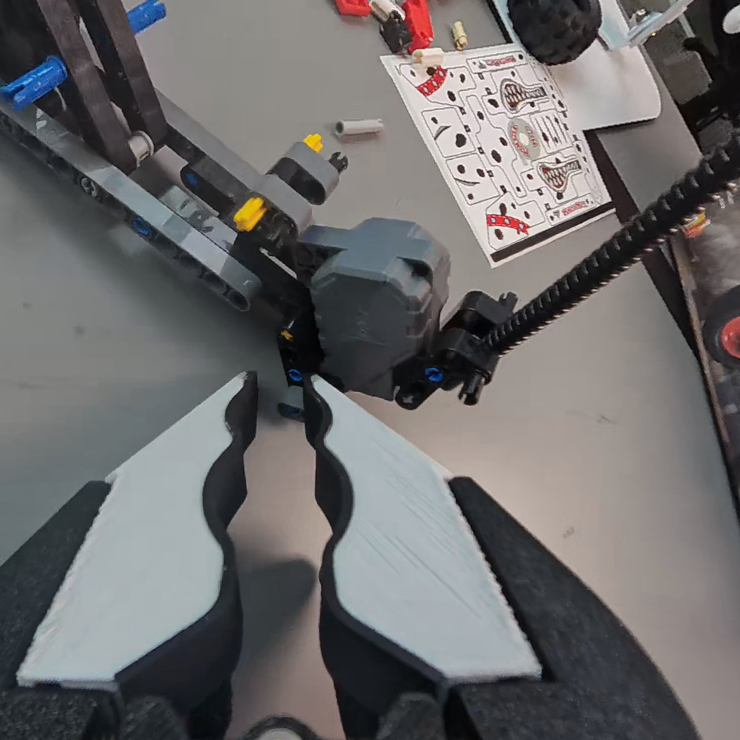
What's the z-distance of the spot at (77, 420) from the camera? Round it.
12 cm
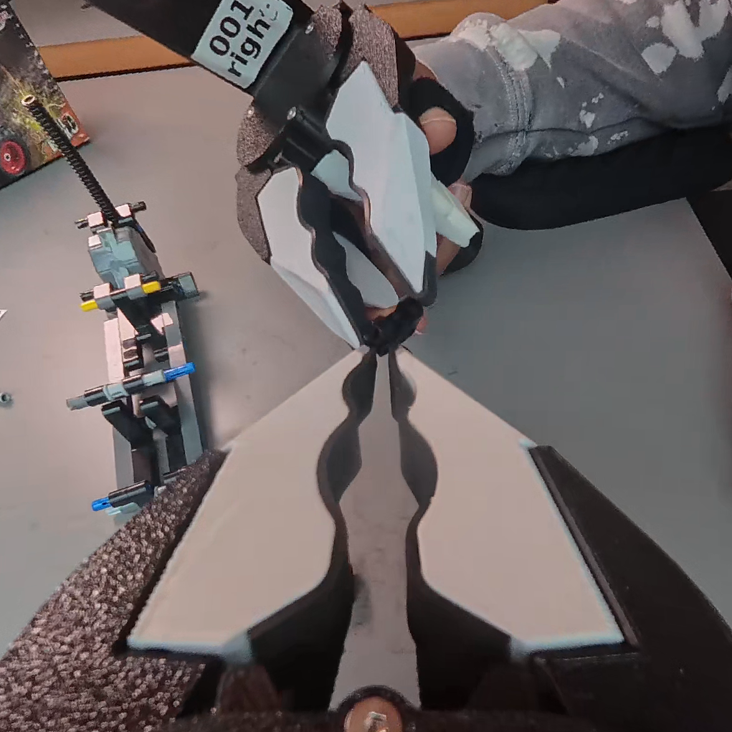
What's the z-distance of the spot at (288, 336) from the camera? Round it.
29 cm
